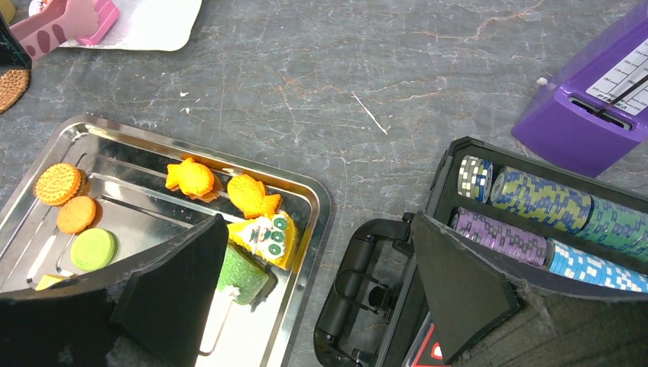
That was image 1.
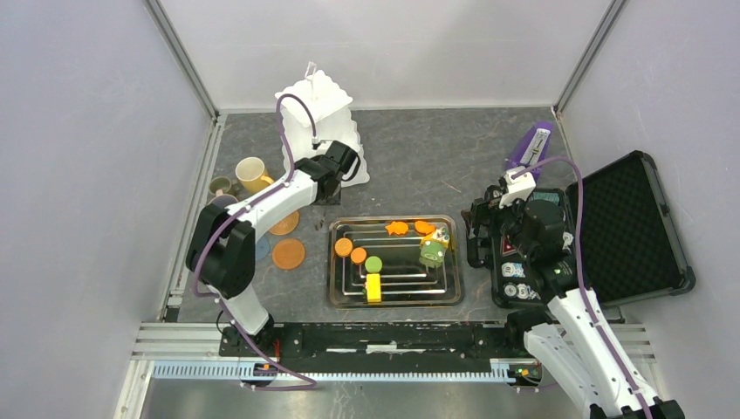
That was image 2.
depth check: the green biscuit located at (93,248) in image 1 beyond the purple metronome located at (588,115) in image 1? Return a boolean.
true
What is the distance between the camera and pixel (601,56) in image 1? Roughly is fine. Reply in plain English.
The camera is 27 centimeters from pixel (601,56) in image 1.
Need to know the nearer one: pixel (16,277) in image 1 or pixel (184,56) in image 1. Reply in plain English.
That's pixel (16,277) in image 1.
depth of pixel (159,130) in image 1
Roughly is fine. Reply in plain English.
About 39 centimeters from the camera.
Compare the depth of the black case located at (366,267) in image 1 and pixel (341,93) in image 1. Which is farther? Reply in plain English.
That's pixel (341,93) in image 1.
